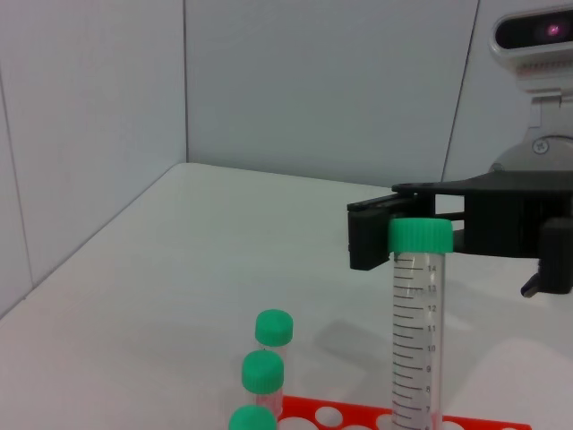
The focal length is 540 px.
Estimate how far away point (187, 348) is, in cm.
45.5
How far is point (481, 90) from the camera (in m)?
0.741
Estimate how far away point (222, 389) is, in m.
0.417
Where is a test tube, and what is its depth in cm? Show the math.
Location: (263, 367)
Edges: (243, 384), (282, 384)
Size in pixels = 282 - 243 = 39 px
Actual size ≈ 2.0 cm
Distance = focal length * actual size / size in pixels = 540 * 2.0 / 39 = 27.7 cm
